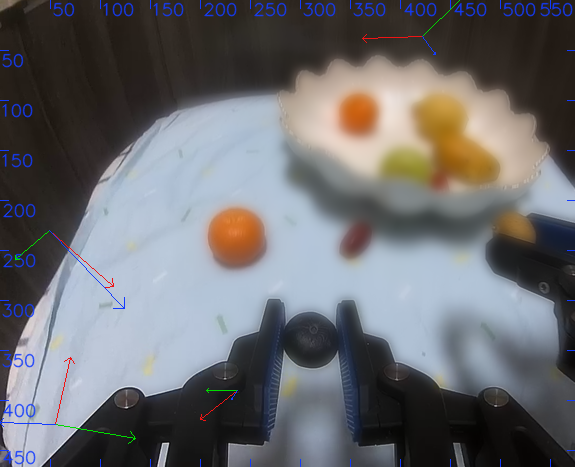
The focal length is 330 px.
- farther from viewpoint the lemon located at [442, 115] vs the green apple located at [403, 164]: lemon
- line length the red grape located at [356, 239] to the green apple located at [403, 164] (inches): 3.0
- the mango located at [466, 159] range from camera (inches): 11.0
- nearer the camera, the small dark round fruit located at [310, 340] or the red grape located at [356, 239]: small dark round fruit
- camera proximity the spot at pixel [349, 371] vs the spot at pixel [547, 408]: spot at pixel [349, 371]
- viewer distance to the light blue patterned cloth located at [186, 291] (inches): 9.6
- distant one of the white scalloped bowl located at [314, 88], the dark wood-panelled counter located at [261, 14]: dark wood-panelled counter
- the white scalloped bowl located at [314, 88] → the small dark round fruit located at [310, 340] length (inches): 13.1
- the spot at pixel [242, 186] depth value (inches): 12.8
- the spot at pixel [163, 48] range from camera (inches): 21.0
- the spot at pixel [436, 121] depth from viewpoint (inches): 12.7
